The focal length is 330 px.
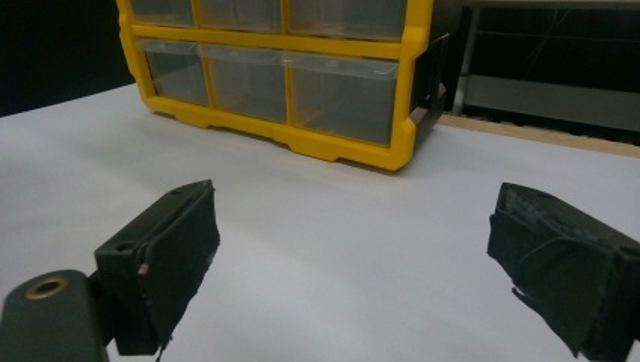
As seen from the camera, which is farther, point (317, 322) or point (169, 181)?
point (169, 181)

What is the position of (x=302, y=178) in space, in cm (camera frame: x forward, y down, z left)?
(31.8, -0.2, 1.6)

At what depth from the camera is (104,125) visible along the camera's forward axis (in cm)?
44.6

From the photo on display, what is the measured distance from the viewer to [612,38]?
1279 mm

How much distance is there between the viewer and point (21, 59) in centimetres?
49.5

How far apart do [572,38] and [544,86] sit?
0.671 ft

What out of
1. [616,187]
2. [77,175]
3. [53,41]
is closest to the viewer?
[616,187]

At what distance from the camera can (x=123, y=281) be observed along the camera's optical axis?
65mm

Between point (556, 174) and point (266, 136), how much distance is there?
0.987ft

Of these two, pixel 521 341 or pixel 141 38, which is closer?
pixel 521 341

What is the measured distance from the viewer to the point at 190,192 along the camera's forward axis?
0.089 meters

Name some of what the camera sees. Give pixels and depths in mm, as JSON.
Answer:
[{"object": "yellow organiser cabinet", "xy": [340, 151], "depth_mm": 331}]

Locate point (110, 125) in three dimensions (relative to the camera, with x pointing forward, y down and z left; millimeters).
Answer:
(445, -75, 285)

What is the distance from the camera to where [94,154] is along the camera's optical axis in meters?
0.373

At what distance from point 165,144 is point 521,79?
1.609 metres

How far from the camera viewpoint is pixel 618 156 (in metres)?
0.346

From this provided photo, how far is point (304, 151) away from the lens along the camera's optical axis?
1.169 ft
